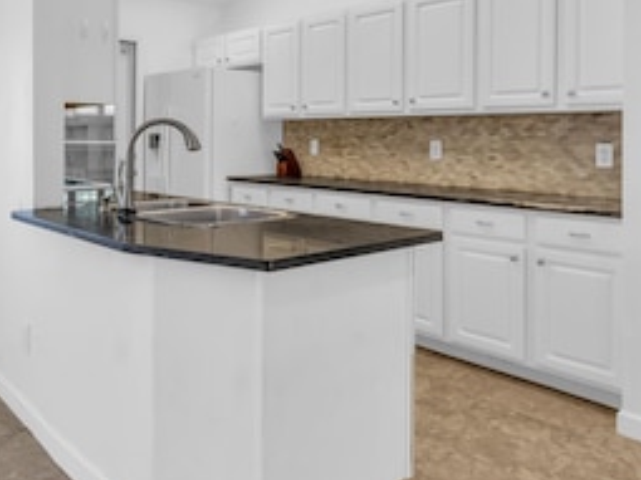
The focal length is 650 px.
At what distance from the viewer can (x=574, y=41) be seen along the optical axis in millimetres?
3389

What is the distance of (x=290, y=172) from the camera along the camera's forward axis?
5.19 metres

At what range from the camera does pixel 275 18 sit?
17.7 ft

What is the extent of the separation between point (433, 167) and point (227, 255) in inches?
121

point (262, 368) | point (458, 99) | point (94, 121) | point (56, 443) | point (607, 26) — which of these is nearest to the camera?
point (262, 368)

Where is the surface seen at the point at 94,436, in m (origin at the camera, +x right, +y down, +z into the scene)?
(-0.79, 0.65, 2.28)

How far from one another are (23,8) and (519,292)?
2717 millimetres

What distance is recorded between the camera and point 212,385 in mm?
1853

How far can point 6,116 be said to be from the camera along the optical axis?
8.96 ft

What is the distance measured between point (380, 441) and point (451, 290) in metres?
1.72

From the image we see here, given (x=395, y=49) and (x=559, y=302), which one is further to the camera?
(x=395, y=49)

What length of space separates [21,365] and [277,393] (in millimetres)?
1568

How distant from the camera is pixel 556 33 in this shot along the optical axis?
345cm

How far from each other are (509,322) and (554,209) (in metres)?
0.65

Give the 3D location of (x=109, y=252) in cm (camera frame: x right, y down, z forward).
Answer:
(-69, 3, 207)

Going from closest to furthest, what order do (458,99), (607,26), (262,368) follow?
(262,368) < (607,26) < (458,99)

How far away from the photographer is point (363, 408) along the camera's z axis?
6.82ft

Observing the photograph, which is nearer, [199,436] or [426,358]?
[199,436]

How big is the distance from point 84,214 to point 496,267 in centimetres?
215

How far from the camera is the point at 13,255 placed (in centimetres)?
277

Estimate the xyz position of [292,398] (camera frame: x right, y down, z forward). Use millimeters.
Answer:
(-90, 408, 1852)

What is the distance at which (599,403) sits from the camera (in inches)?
133
